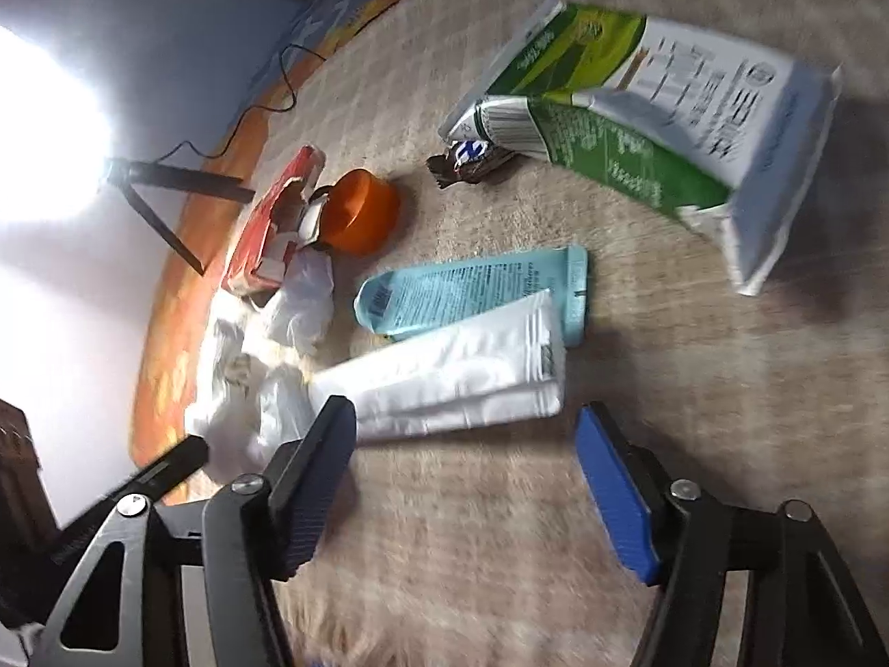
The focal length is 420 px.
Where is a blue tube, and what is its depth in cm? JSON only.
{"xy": [405, 302], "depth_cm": 18.4}
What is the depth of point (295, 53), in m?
0.71
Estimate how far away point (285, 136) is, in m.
0.40
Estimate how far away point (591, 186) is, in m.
0.16
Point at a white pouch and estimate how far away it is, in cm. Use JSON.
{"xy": [496, 367], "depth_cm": 13.3}
